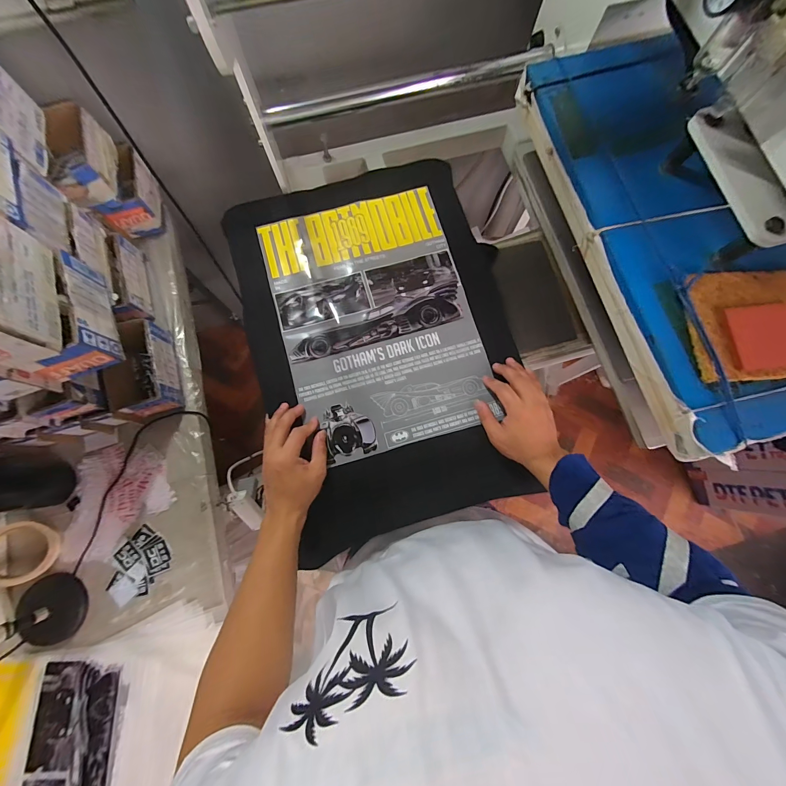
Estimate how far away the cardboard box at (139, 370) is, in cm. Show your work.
Edges: (140, 319), (140, 418)
True size ~ 18.4 cm
Size in pixels = 418 - 319 = 99 px
Focal length ~ 340 px
Distance from the camera = focal length * true size / size in pixels = 340 * 18.4 / 99 = 63.2 cm
